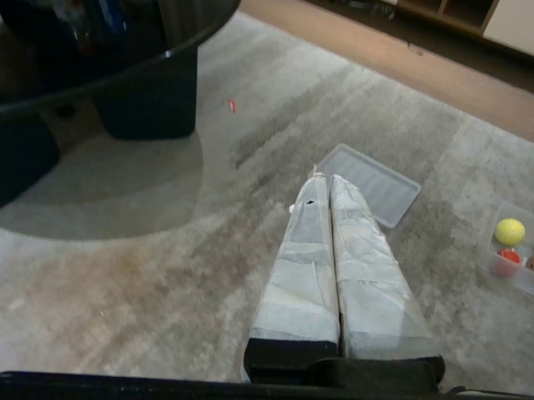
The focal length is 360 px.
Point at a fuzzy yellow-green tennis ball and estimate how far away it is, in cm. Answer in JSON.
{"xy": [509, 232], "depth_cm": 87.6}
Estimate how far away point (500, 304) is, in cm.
81.2
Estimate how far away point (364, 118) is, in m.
1.193
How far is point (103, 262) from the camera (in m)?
0.804
